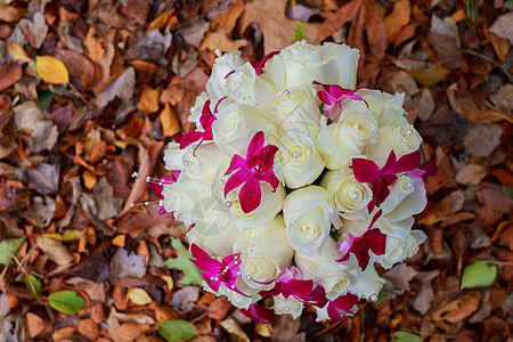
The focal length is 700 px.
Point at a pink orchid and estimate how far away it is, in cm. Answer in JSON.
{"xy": [252, 172], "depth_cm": 57.8}
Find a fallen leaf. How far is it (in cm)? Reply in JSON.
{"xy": [457, 308], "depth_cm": 85.8}
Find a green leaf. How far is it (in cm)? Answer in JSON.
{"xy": [184, 265], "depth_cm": 85.9}
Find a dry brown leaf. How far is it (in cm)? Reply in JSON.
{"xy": [221, 41], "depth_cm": 87.7}
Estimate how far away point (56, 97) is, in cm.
91.3
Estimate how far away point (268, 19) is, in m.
0.860
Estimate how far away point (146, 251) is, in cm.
87.8
